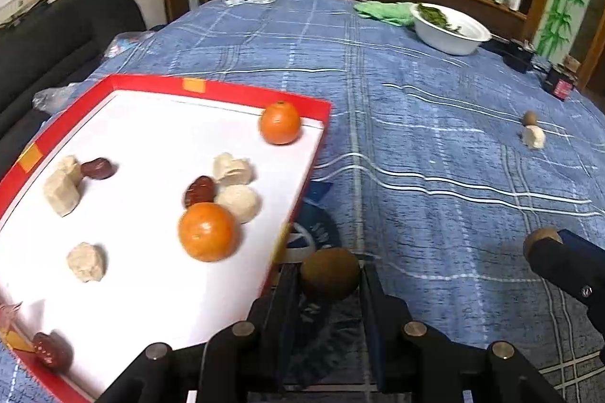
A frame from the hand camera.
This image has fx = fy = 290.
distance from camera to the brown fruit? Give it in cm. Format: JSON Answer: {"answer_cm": 11.3}
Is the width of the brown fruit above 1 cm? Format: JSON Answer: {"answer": true}
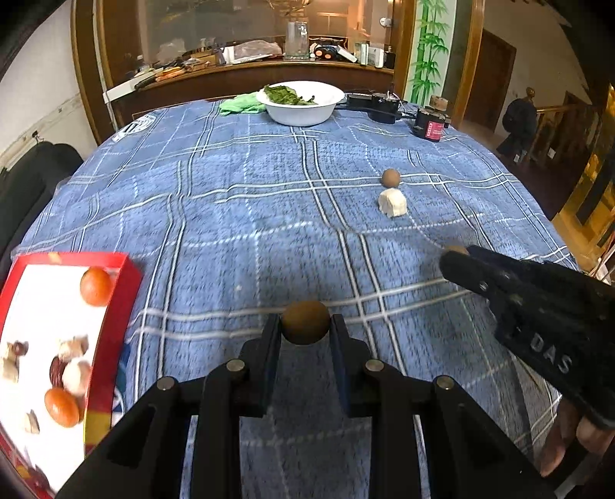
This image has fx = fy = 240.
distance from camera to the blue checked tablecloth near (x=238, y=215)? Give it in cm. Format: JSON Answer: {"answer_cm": 19.3}
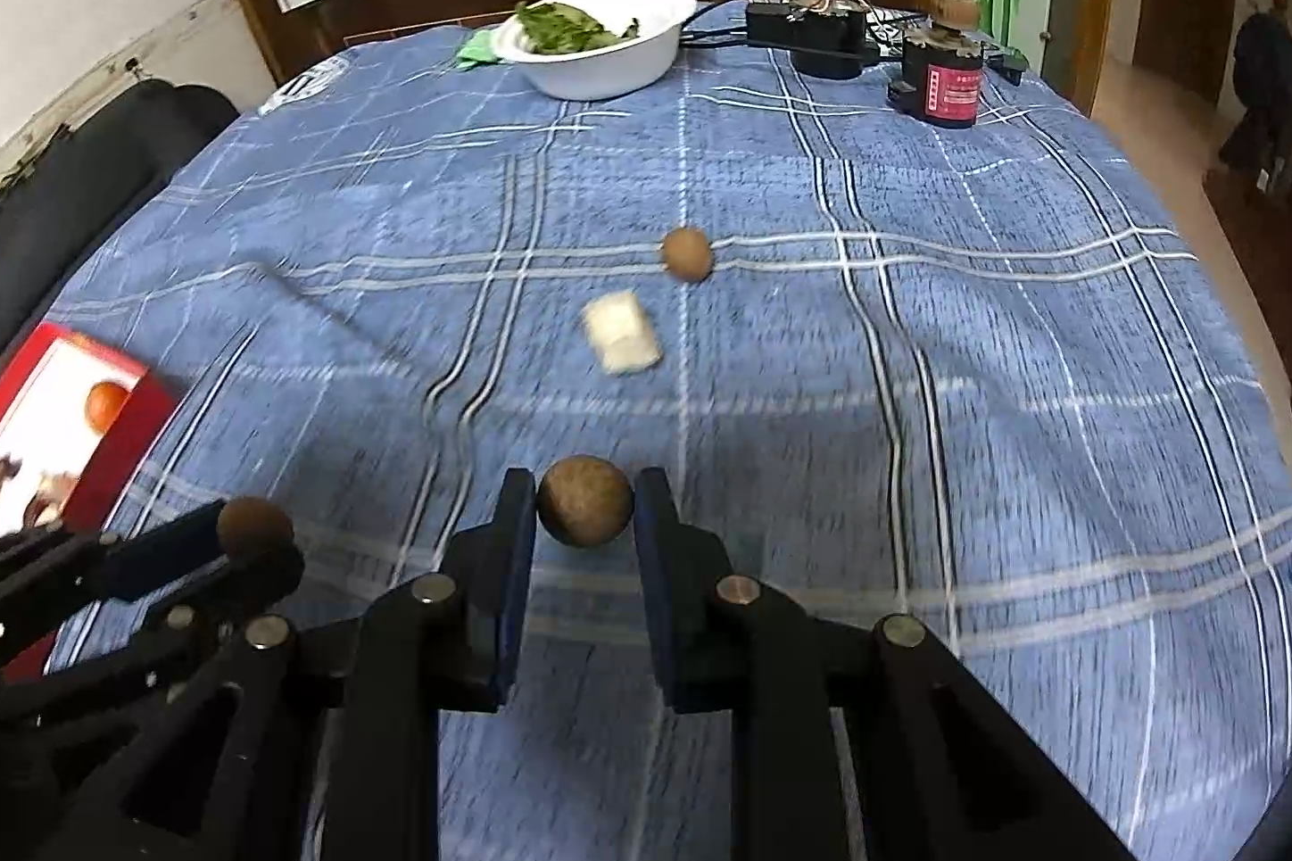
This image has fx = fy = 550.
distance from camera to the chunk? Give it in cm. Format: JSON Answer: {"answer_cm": 17.6}
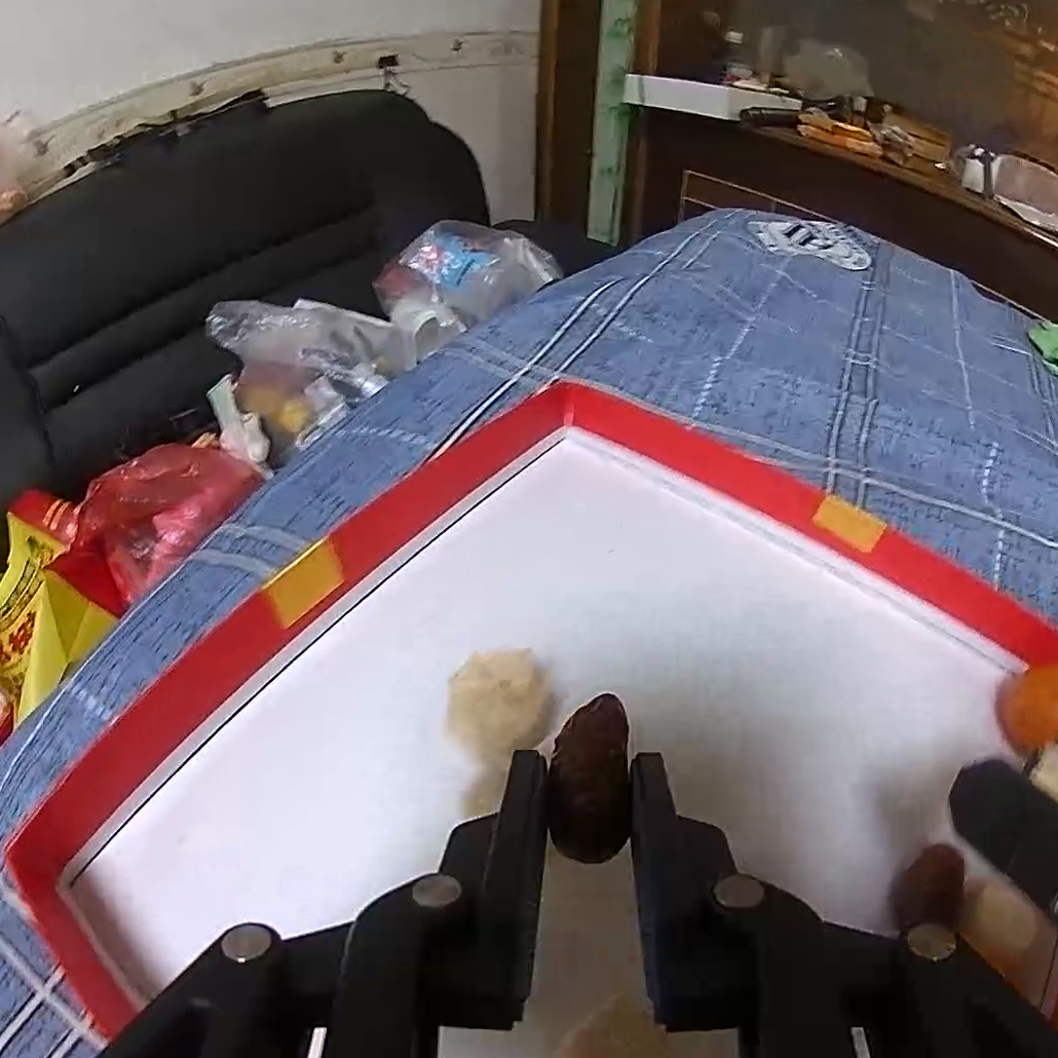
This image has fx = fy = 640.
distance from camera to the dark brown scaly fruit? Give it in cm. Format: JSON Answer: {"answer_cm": 11.1}
